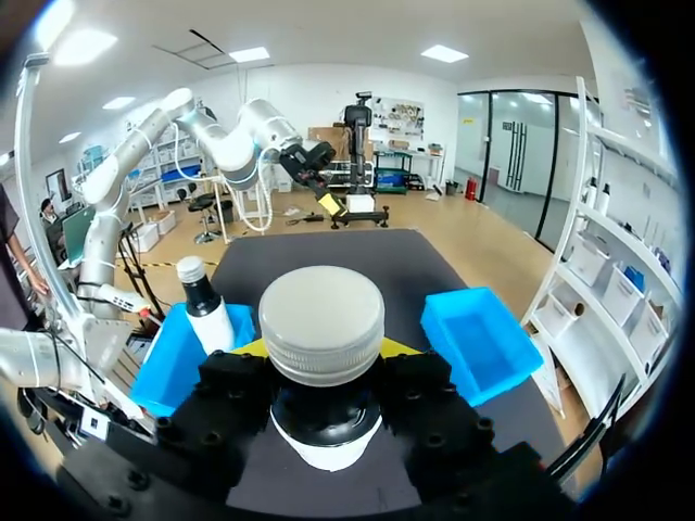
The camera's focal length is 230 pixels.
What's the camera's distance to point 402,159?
4134 mm
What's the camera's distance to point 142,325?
783 mm
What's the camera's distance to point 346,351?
72 mm
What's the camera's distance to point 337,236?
783 mm
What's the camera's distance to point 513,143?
2747 mm
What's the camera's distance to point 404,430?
58 mm
